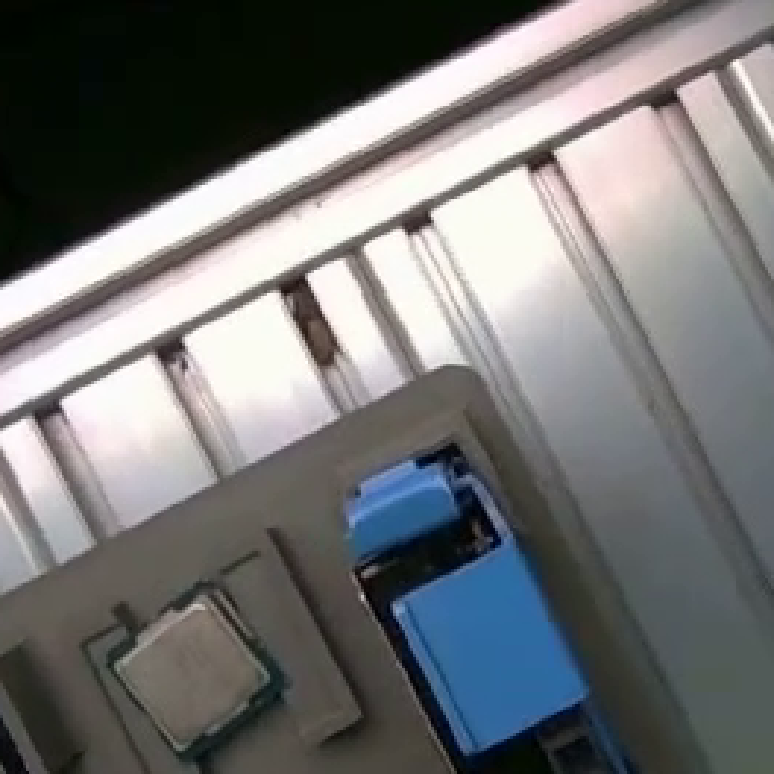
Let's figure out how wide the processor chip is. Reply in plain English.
Best guess: 34 millimetres.
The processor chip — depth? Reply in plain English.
Its depth is about 311 millimetres.
